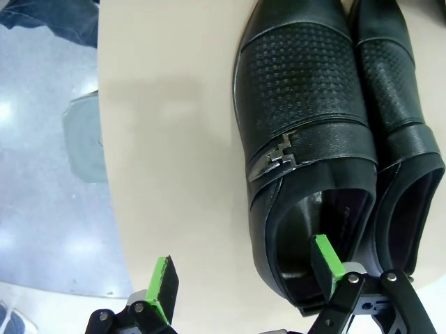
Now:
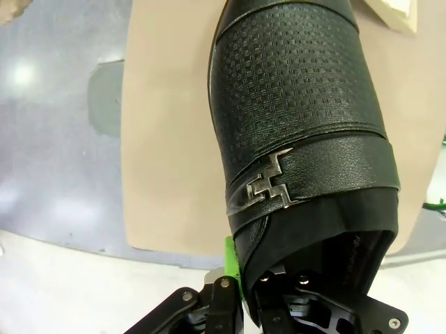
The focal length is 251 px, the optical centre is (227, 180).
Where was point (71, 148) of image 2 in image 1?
[58, 193]
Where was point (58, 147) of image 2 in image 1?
[44, 193]
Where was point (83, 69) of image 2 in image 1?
[57, 104]
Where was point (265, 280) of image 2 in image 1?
on the gripper
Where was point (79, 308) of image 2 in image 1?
out of view
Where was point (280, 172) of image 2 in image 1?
moved
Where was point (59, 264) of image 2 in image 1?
[67, 311]
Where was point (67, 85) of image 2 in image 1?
[43, 124]
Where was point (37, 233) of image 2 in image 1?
[39, 283]
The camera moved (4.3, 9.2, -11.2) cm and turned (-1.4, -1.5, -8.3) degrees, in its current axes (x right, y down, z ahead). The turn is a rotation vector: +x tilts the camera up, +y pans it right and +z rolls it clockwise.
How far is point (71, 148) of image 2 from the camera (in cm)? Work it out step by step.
In image 1: (58, 193)
Lens distortion: too large to triangulate
Depth by eye ~ 120.0 cm
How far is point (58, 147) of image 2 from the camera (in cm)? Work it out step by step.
In image 1: (44, 193)
Lens distortion: too large to triangulate
Depth by eye ~ 119.4 cm
